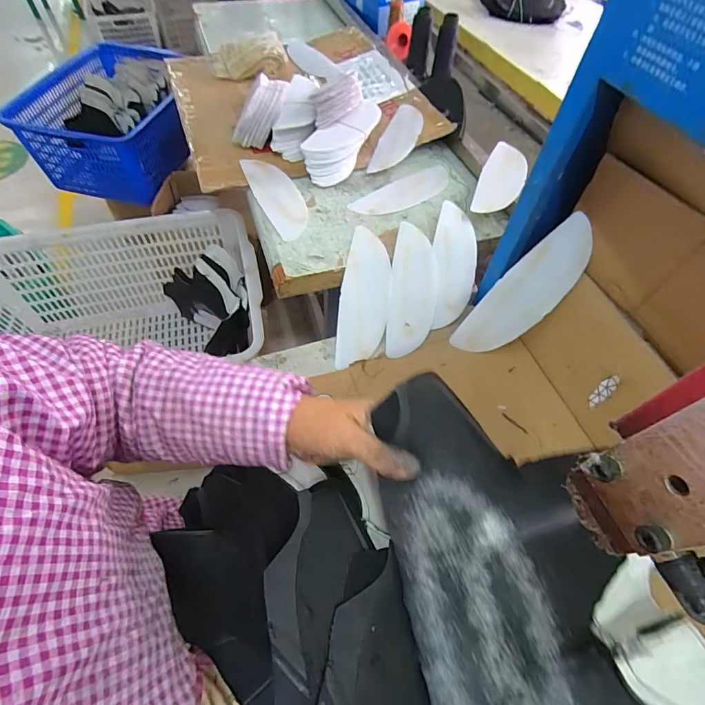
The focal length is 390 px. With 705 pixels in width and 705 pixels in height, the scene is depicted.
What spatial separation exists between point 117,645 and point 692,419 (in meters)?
0.31

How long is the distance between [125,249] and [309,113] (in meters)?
0.51

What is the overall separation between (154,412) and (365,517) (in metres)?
0.21

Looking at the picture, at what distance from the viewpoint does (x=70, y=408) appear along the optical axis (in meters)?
0.29

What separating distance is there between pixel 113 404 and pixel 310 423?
178mm

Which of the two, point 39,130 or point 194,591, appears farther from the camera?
point 39,130

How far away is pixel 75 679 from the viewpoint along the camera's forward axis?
201 mm

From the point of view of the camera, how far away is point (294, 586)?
325 millimetres

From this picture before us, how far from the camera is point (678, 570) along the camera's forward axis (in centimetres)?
13.7

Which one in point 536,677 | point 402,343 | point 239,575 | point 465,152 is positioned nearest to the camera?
point 536,677

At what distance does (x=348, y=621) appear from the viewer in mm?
312

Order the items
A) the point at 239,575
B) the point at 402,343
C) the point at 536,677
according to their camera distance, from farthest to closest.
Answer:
the point at 402,343 > the point at 239,575 > the point at 536,677

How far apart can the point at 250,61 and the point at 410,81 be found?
13.82 inches

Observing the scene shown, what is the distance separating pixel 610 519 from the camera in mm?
146

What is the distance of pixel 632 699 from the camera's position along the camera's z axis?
0.757 ft

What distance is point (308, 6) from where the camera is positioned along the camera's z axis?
3.995 feet

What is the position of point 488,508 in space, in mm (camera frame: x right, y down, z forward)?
(94, 108, 274)

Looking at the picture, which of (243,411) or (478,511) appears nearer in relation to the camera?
(478,511)

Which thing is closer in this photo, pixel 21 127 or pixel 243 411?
pixel 243 411

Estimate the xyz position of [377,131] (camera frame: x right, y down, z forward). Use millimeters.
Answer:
(49, -429, 765)

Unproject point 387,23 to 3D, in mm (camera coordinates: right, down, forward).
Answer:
(92, -869, 1040)

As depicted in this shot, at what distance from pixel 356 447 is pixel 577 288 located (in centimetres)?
37.9

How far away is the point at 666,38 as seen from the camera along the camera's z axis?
11.31 inches
